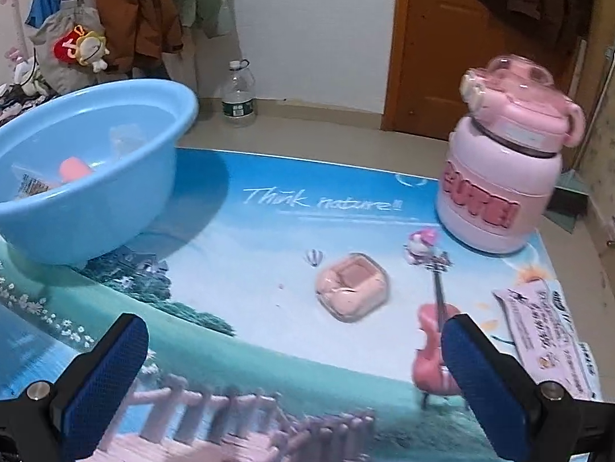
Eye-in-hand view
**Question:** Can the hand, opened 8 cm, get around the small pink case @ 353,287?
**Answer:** yes

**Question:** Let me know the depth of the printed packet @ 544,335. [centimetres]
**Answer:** about 19.2 cm

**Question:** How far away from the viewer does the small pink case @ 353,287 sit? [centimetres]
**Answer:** about 21.8 cm

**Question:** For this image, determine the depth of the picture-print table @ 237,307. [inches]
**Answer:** about 9.2 in

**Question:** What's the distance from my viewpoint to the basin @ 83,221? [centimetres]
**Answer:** about 21.2 cm

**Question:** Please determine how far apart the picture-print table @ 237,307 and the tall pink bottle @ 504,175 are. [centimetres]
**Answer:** about 21.9 cm

